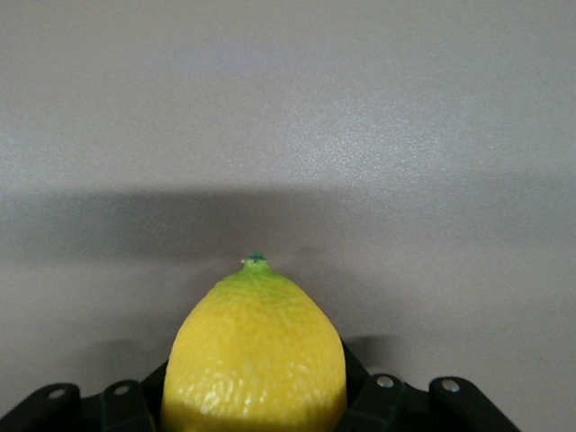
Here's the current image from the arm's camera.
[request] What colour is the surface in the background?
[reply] The background surface is a plain grey.
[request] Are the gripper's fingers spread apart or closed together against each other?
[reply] The fingers are spread apart, with an object between them.
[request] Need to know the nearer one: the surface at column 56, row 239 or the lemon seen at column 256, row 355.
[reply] lemon seen at column 256, row 355
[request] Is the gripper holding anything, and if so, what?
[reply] Yes, what looks like a lemon is between the gripper's fingers.
